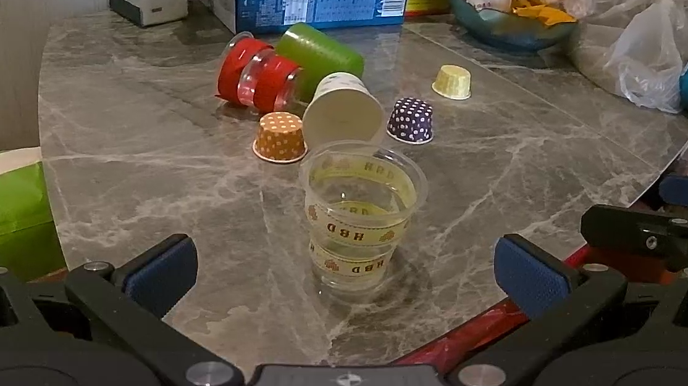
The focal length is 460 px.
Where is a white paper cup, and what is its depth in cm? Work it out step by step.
Pixel: (343, 111)
Endpoints: (304, 113), (381, 106)
Size in pixels = sqrt((381 - 304)**2 + (113 - 106)**2) = 77 px
Physical size ~ 6.5 cm
Depth = focal length * physical size / size in pixels = 460 * 6.5 / 77 = 38.8 cm
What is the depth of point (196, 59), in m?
0.566
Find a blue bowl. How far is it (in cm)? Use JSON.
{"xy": [504, 30], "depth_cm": 69.7}
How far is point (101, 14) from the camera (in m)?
0.699
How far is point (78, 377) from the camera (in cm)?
5.2
